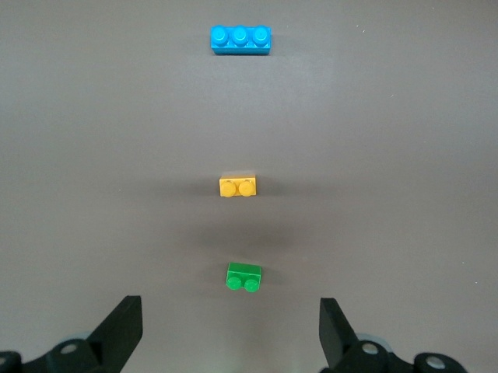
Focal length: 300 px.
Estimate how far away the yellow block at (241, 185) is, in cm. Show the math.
Real span ≈ 6.0 cm
Endpoints: (219, 186), (255, 185)
Apparent span = √((255 - 219)² + (186 - 185)²) = 36 px
Distance = focal length × real span / apparent span = 300 × 6.0 / 36 = 50.0 cm
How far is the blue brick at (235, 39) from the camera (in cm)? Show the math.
Real span ≈ 9.2 cm
Endpoints: (211, 39), (271, 40)
Apparent span = √((271 - 211)² + (40 - 39)²) = 60 px
Distance = focal length × real span / apparent span = 300 × 9.2 / 60 = 46.0 cm
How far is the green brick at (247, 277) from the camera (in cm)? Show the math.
Real span ≈ 6.0 cm
Endpoints: (227, 275), (260, 279)
Apparent span = √((260 - 227)² + (279 - 275)²) = 33 px
Distance = focal length × real span / apparent span = 300 × 6.0 / 33 = 54.5 cm
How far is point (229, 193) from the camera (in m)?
0.512
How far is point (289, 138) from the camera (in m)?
0.539
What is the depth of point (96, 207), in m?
0.566
